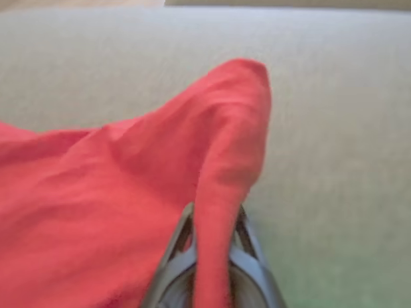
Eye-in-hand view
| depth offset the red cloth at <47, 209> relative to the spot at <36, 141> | -2.9 centimetres. |
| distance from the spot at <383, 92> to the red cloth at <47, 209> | 19.9 centimetres. |
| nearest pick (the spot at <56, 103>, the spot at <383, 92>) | The spot at <383, 92>. |
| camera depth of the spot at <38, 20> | 42.1 centimetres. |
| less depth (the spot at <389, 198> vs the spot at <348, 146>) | The spot at <389, 198>. |
